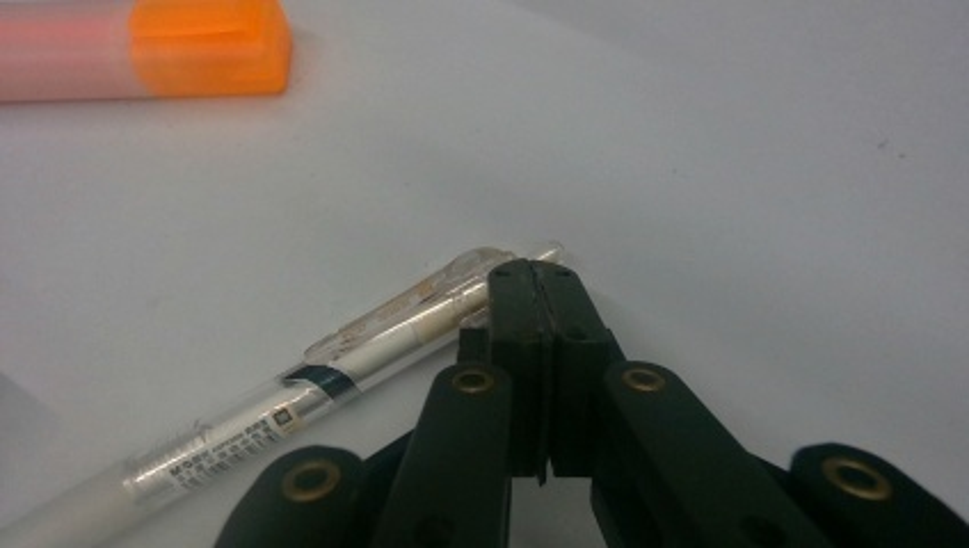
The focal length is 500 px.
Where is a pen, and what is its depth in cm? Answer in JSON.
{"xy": [369, 350], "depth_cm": 10.7}
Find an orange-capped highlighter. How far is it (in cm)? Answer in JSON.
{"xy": [101, 49], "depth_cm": 12.7}
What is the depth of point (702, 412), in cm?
6.3
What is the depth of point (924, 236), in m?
0.125
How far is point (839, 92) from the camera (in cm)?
14.4
